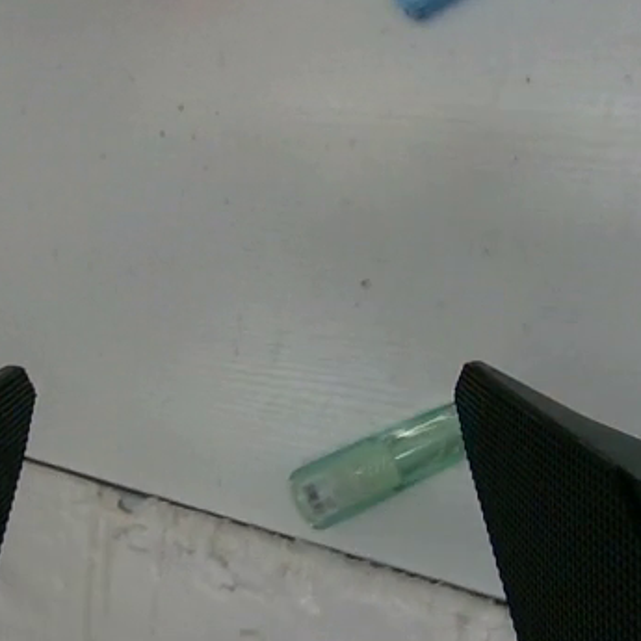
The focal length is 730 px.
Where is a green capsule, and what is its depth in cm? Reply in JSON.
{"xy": [376, 467], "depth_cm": 28.9}
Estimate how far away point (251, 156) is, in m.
0.329
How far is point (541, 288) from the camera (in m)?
0.272
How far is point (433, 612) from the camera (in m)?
0.285
